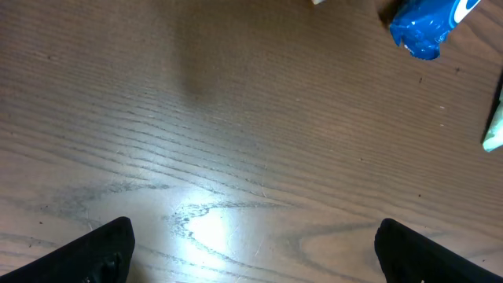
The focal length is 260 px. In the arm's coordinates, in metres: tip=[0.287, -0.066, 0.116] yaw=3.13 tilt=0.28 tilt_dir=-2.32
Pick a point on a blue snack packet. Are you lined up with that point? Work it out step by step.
Blue snack packet: at (427, 19)
Spot straight below the gripper: (224, 145)
Error right in the image ~ 0.140 m
Error up in the image ~ 0.097 m
Image right, in the arm's axes = (cos(yaw), sin(yaw)) = (cos(3.13), sin(3.13)) = (-1.000, 0.012)
Image up, in the arm's axes = (-sin(yaw), cos(yaw)) = (-0.012, -1.000)
Move = error right * image right + error up * image up = 0.140 * (-1.000, 0.012) + 0.097 * (-0.012, -1.000) = (-0.141, -0.095) m
Goal = tip + move = (0.287, -0.066) + (-0.141, -0.095) = (0.146, -0.161) m
Distance to move = sqrt((-0.141)**2 + (-0.095)**2) = 0.170 m
Lined up (within 0.02 m)? 0.170 >= 0.02, so no
